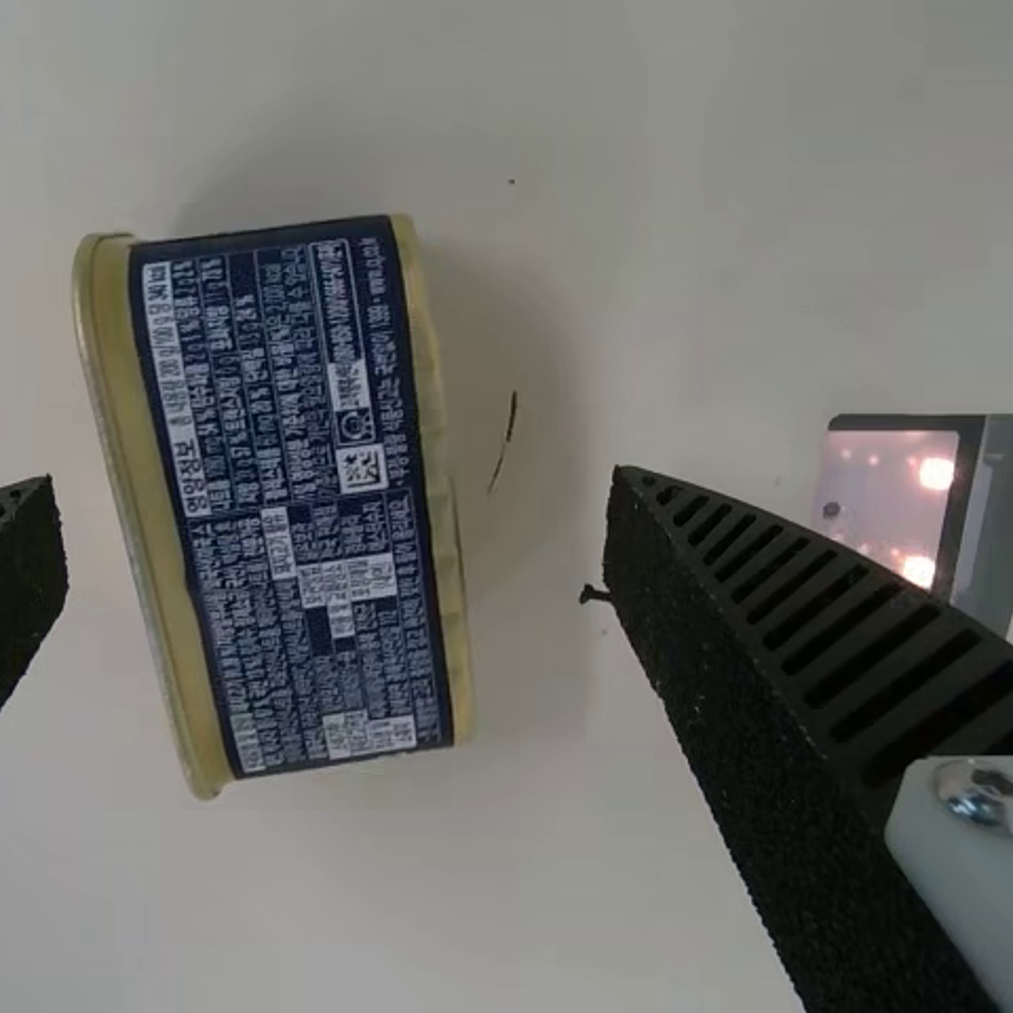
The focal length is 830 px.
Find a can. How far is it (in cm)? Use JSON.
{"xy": [302, 497], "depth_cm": 12.7}
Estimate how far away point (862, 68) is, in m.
0.159
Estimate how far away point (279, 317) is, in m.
0.120
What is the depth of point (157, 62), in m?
0.157
